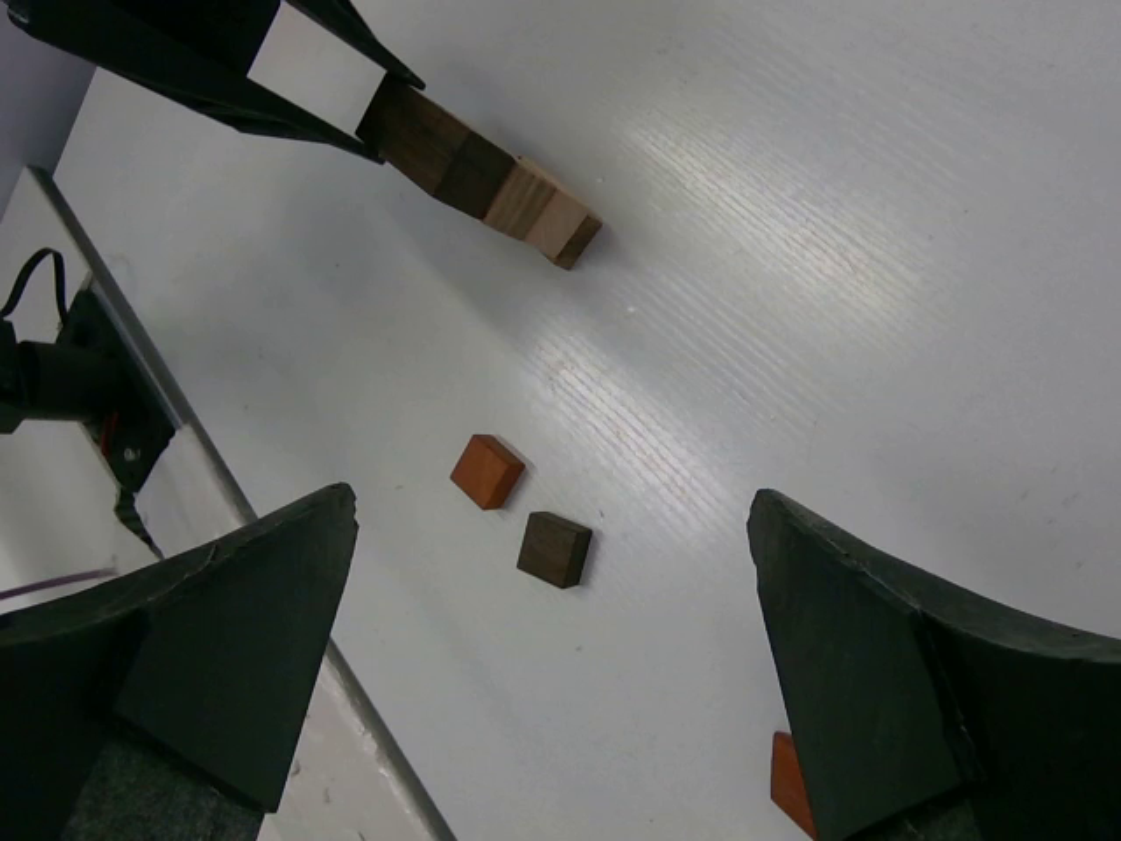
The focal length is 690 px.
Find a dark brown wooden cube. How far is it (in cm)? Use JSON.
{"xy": [554, 547], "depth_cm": 33.5}
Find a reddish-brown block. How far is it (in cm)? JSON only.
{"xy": [487, 472], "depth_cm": 35.7}
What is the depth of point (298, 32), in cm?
48.1
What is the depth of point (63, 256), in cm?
63.3
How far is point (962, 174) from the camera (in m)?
0.264
